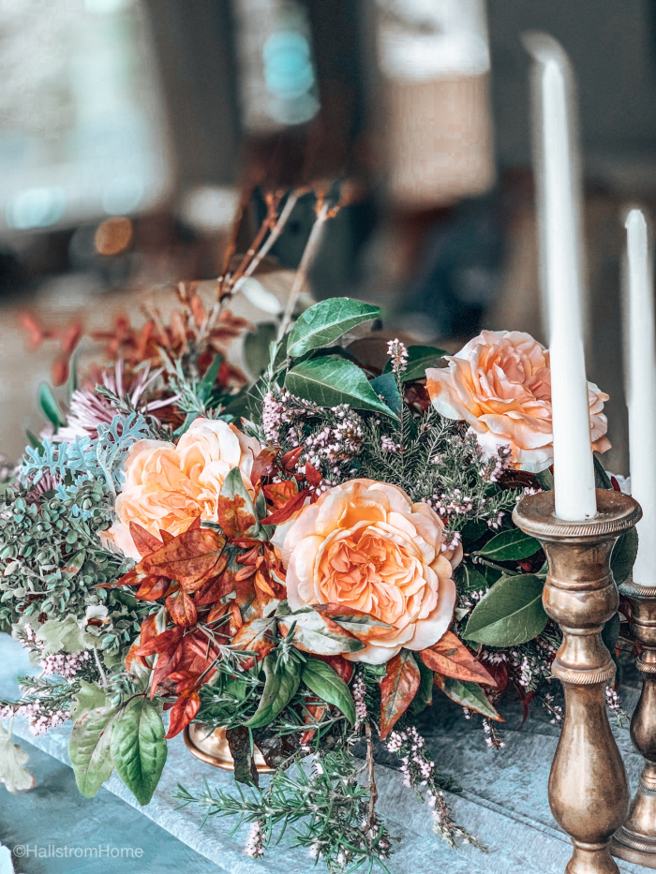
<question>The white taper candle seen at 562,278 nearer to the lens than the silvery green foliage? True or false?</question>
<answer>True</answer>
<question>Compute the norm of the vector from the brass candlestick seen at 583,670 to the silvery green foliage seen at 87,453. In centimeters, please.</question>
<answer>35.2</answer>
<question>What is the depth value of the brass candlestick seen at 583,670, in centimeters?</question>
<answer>56.3</answer>
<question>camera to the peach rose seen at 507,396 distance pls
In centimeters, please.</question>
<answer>70.1</answer>
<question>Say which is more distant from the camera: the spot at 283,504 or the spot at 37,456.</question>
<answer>spot at 37,456</answer>
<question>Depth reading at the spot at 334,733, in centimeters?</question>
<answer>68.1</answer>
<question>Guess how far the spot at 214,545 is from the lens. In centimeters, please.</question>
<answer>65.7</answer>
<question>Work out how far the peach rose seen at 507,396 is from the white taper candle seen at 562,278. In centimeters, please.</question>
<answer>17.0</answer>
